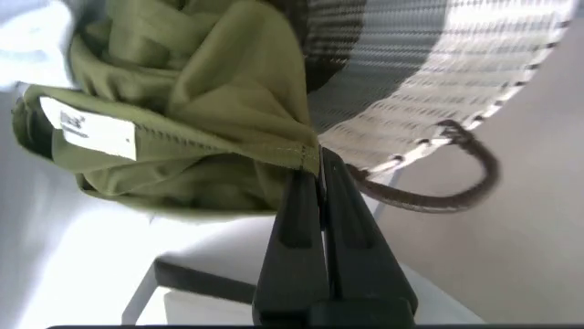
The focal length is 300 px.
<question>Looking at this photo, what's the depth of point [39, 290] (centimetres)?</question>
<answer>It's roughly 56.7 cm from the lens.</answer>
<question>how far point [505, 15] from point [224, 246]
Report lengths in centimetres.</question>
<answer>It's about 69.2 cm.</answer>
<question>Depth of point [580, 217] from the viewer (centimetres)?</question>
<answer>The camera is 61.3 cm from point [580, 217].</answer>
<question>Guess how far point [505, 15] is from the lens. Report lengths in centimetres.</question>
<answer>38.3 cm from the camera.</answer>
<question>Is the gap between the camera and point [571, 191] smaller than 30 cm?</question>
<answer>nope</answer>
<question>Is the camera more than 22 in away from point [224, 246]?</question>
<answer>yep</answer>
